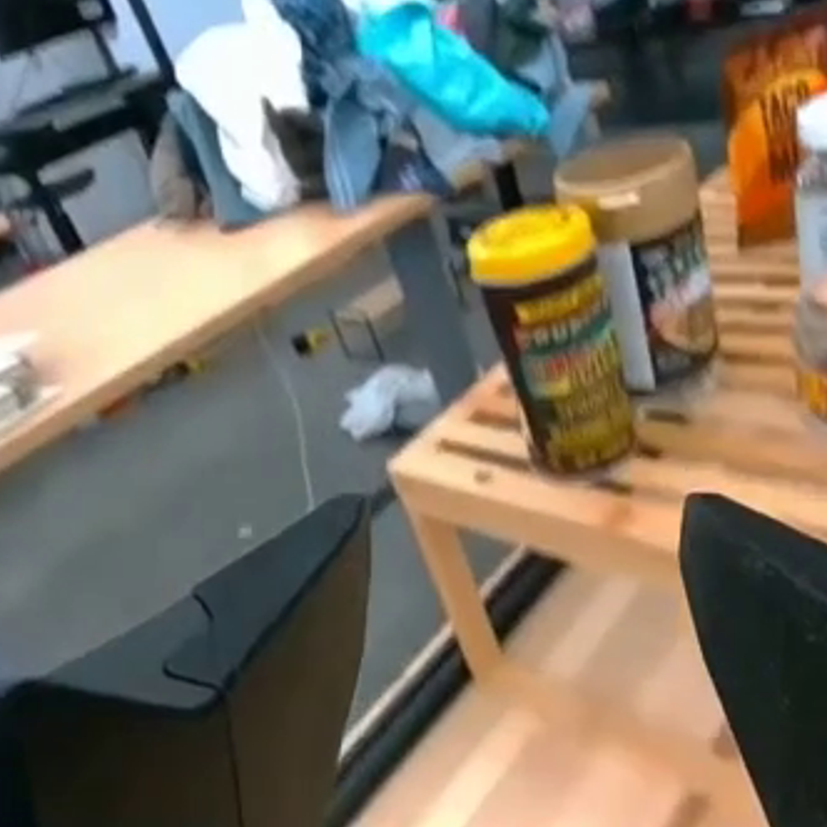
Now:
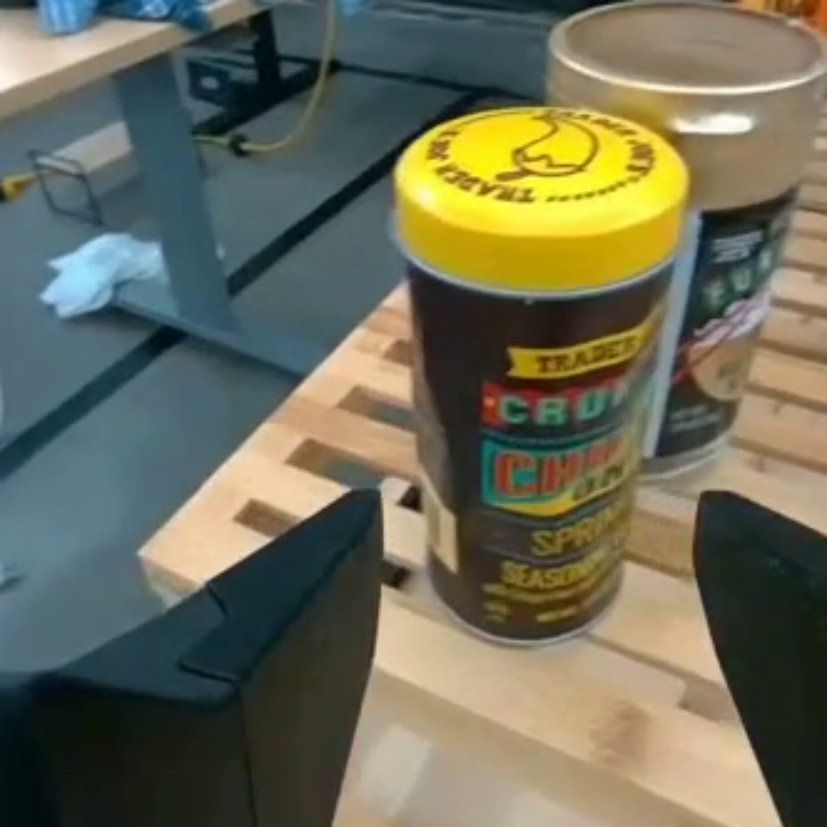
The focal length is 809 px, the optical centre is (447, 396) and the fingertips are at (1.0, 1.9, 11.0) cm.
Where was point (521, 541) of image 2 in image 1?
[553, 414]
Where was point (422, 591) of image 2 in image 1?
[531, 468]
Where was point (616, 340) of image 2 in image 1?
[564, 301]
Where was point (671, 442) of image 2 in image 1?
[662, 378]
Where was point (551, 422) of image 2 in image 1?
[543, 343]
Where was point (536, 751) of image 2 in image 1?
[575, 526]
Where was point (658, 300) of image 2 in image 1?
[584, 282]
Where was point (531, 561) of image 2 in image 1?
[561, 424]
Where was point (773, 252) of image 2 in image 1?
[685, 260]
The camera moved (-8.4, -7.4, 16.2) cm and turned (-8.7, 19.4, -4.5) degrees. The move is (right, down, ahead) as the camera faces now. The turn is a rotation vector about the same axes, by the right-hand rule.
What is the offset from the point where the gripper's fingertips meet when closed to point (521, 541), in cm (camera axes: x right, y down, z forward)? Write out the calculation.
Same point in image 1: (553, 414)
Lens distortion: small
With the camera's turn undone = (553, 414) rotated by (8.7, -19.4, 4.5) degrees = (279, 286)
Parallax in y = 286 - 541 = -255 px
Pixels from centre = 286 - 396 = -110 px
Depth = (focal length × move down - pixels from centre × move ahead) / parallax = (809 × (-7.4) - (-110) × 16.2) / (-255) = (-5986.6 - (-1782)) / (-255) = -4204.6 / (-255) = 16.5 cm
Right of the camera = (x - centre x) × depth / focal length = (521 - 447) × 16.5 / 809 = 1.5 cm
Down from the camera = (y - centre y) × depth / focal length = (541 - 396) × 16.5 / 809 = 3.0 cm
From the fingertips = (right, down, depth) - fingertips = (1.5, 3.0, 16.5) - (1.0, 1.9, 11.0) = (0.5, 1.1, 5.5) cm
If I closed now, would that point be between the fingertips? no
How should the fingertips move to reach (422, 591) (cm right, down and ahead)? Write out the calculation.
Same point in image 1: (531, 468)
Lens distortion: small
With the camera's turn undone = (531, 468) rotated by (8.7, -19.4, 4.5) degrees = (252, 340)
Parallax in y = 340 - 591 = -251 px
Pixels from centre = 340 - 396 = -56 px
Depth = (focal length × move down - pixels from centre × move ahead) / parallax = (809 × (-7.4) - (-56) × 16.2) / (-251) = (-5986.6 - (-907.2)) / (-251) = -5079.4 / (-251) = 20.2 cm
Right of the camera = (x - centre x) × depth / focal length = (422 - 447) × 20.2 / 809 = -0.6 cm
Down from the camera = (y - centre y) × depth / focal length = (591 - 396) × 20.2 / 809 = 4.9 cm
From the fingertips = (right, down, depth) - fingertips = (-0.6, 4.9, 20.2) - (1.0, 1.9, 11.0) = (-1.6, 3.0, 9.2) cm
If I closed now, would that point be between the fingertips? no
